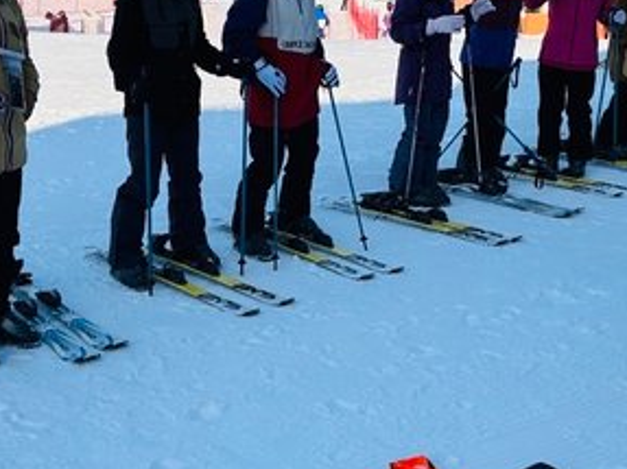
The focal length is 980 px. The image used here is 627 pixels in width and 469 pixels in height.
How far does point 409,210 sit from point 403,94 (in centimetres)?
84

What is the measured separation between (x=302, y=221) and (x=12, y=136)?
2.45 meters

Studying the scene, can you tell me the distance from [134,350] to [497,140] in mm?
4356

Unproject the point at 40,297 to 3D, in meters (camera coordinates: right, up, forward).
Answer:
(-1.40, -0.33, 4.97)

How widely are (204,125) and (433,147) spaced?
13.3 feet

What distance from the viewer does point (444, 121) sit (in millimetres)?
7077

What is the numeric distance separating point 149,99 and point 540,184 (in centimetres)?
412

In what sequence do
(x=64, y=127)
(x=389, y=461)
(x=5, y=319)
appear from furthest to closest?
(x=64, y=127), (x=5, y=319), (x=389, y=461)

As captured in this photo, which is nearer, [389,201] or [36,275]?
[36,275]

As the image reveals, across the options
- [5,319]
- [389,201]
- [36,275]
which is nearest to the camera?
[5,319]

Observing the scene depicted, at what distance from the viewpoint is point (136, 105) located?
516 centimetres

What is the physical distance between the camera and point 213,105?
11854 millimetres

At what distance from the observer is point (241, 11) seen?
5598mm

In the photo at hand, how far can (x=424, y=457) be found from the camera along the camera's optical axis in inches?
142

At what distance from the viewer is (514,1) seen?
7451mm

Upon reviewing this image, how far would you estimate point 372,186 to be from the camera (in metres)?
8.12

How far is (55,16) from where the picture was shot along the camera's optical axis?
2465 centimetres

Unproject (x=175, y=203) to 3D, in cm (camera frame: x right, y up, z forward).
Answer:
(-79, 18, 556)

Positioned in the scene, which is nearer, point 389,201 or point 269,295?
point 269,295

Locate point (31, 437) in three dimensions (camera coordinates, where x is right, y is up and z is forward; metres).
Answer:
(-1.07, -0.77, 3.67)

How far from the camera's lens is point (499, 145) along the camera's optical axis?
315 inches

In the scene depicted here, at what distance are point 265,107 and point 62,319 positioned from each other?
6.00 feet
